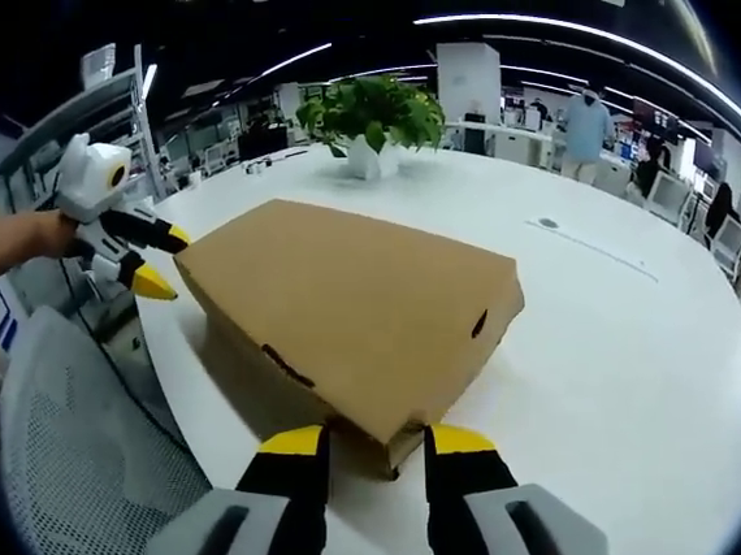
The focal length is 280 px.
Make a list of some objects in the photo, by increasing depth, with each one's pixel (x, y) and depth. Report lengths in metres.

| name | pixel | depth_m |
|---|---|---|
| green potted plant | [362, 120] | 0.523 |
| black computer monitor | [260, 142] | 2.331 |
| white office chair | [213, 161] | 4.088 |

